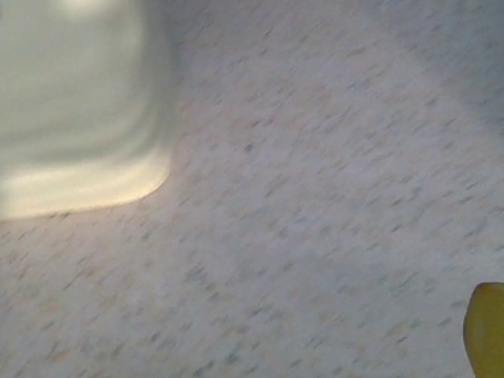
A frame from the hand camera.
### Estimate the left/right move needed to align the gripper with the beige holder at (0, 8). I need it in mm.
72 mm to the left

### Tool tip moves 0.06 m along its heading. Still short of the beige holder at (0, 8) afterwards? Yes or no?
yes

